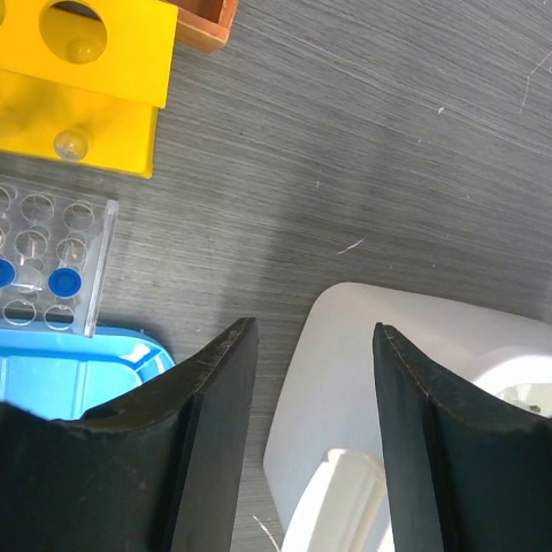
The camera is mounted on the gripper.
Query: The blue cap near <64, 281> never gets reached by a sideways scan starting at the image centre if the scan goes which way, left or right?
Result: right
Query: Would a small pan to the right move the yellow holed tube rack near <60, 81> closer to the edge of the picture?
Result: yes
